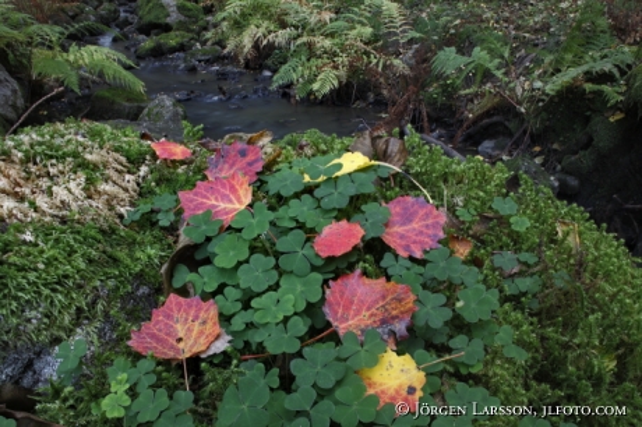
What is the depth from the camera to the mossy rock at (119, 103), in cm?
177.3
